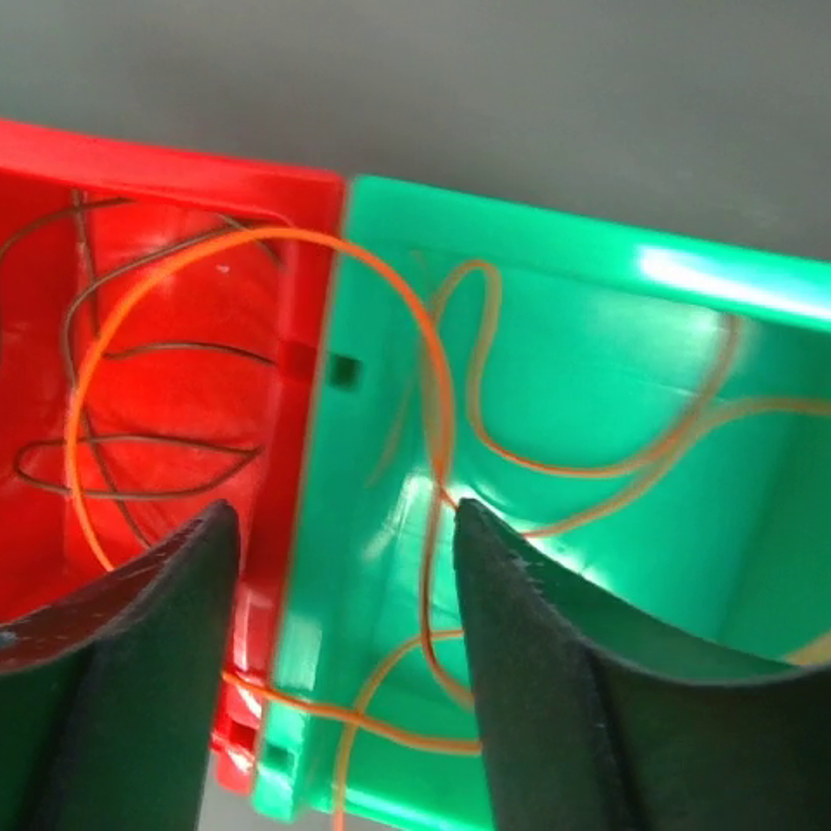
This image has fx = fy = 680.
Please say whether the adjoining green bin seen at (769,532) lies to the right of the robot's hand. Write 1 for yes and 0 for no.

1

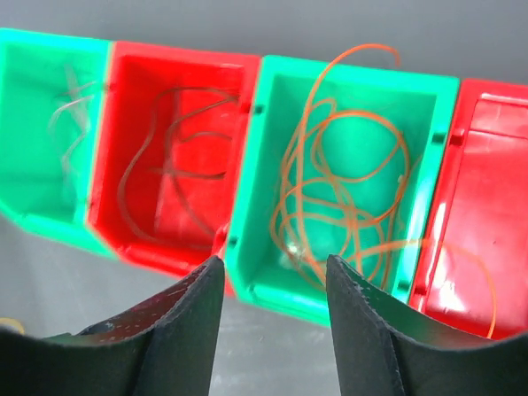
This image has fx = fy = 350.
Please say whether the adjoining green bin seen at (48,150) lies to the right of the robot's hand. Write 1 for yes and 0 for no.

0

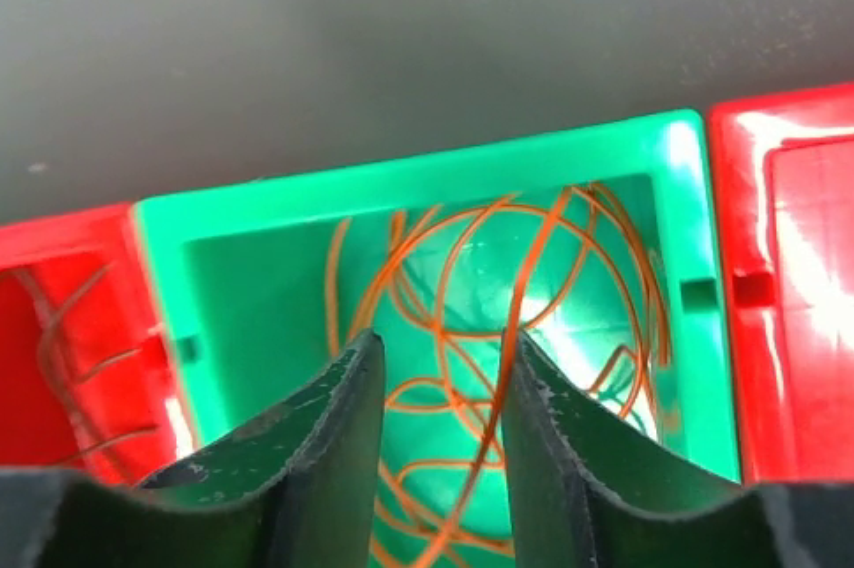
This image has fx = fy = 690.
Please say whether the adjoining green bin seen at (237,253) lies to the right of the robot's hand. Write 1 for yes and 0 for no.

0

